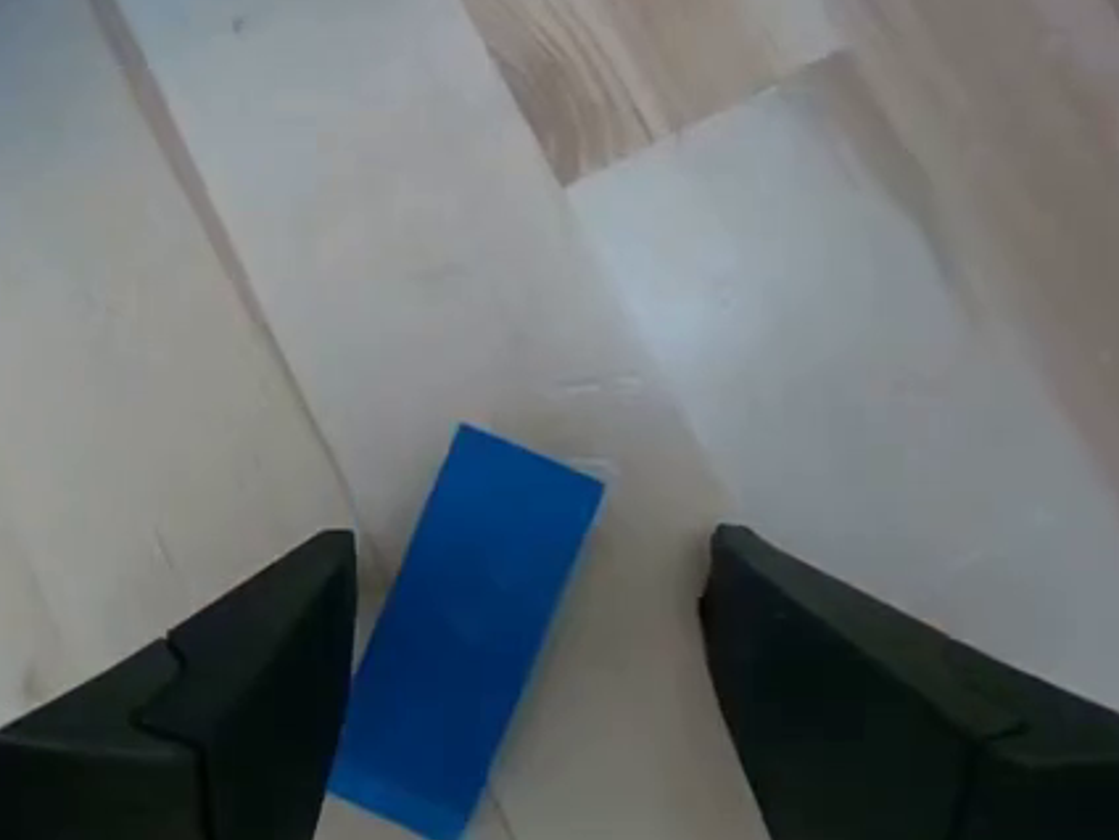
How long is the blue eraser near <510, 505> at its longest point, in mm? -> 46 millimetres.
Tell me how wide the blue eraser near <510, 505> is. (Unit: mm) -> 19 millimetres.
